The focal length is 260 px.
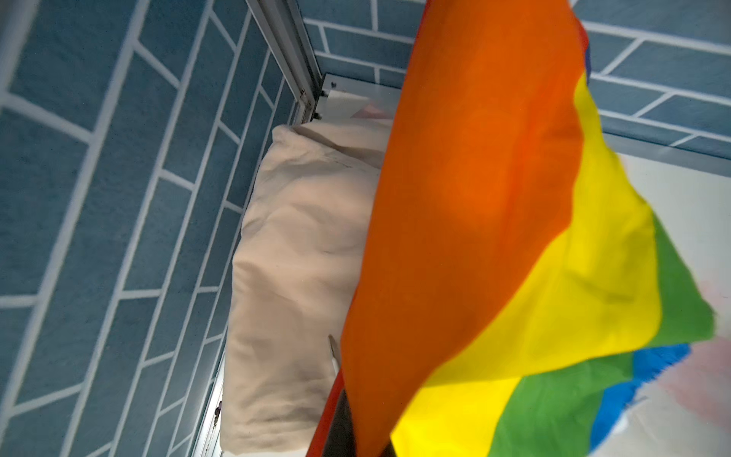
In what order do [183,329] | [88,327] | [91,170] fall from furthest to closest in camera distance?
[183,329] → [88,327] → [91,170]

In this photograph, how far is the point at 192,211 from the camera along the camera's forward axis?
0.250m

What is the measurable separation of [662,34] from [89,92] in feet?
1.275

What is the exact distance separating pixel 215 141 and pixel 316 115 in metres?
0.141

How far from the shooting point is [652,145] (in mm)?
284

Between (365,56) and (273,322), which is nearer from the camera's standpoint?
(273,322)

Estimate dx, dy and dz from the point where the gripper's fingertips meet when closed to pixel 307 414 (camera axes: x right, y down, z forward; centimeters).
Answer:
(-4.3, 8.9, 13.5)

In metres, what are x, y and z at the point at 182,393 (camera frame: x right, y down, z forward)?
(-0.209, 0.165, 0.308)

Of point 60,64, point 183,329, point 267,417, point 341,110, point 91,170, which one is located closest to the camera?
point 60,64

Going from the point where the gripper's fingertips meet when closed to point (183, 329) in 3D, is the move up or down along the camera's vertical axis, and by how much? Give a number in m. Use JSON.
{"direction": "down", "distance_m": 0.034}

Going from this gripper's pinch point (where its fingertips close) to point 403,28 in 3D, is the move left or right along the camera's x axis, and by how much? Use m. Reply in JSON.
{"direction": "right", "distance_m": 0.046}

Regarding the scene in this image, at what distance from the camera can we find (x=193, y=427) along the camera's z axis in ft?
1.131

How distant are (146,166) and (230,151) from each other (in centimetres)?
9.4

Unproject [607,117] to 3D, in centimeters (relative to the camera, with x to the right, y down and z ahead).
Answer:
(26.6, -12.9, 27.2)

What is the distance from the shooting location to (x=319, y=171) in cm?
22.8

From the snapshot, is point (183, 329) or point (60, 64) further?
point (183, 329)

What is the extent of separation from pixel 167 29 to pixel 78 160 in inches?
4.24

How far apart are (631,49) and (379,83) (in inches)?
9.07

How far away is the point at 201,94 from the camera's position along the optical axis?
22.7cm

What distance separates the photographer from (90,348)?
193 millimetres

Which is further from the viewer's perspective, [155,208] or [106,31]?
[155,208]

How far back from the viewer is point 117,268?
0.197m

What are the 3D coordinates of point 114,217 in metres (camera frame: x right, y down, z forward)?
(-0.175, -0.020, 0.185)

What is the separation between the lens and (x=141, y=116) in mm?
184

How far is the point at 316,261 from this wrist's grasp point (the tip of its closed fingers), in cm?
12.6

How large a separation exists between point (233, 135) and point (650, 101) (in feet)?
1.343

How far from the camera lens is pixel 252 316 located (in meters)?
0.235
